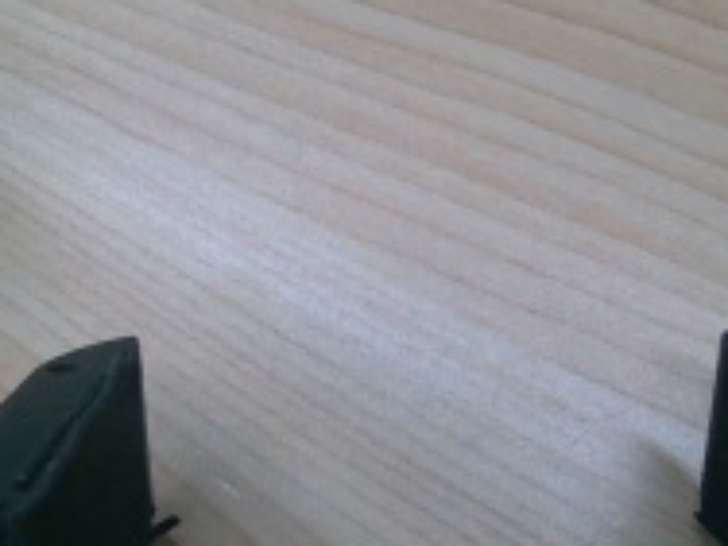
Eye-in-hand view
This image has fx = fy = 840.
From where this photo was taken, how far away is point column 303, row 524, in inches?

Estimated at 4.3 inches.

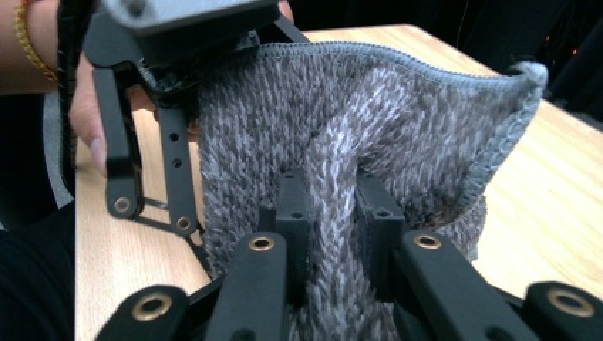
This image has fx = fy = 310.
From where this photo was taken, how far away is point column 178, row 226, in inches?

Estimated at 4.5 inches.

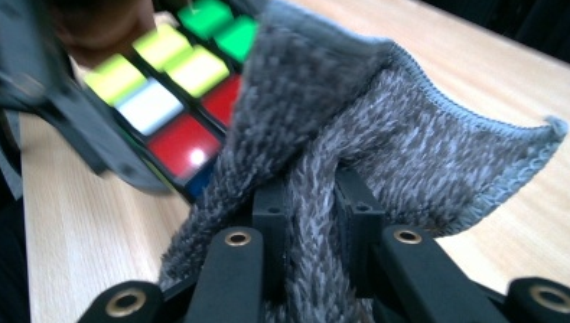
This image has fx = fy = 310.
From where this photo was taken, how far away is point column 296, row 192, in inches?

Estimated at 3.4 inches.

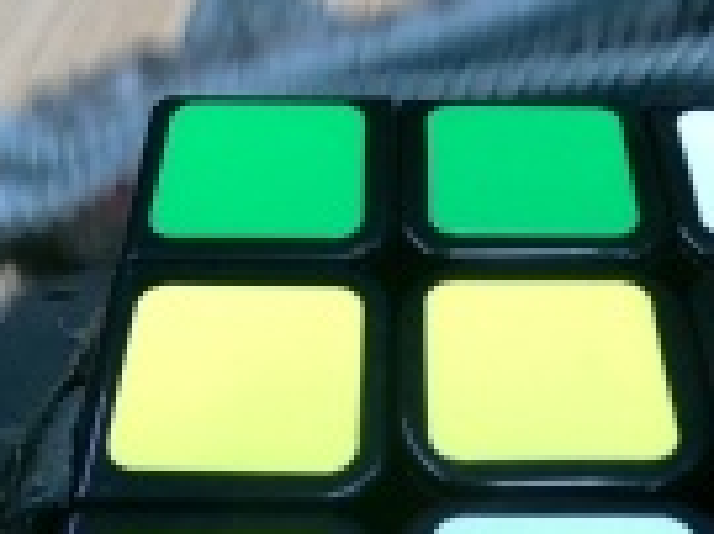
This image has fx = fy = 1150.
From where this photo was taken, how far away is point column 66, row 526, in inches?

Estimated at 2.8 inches.

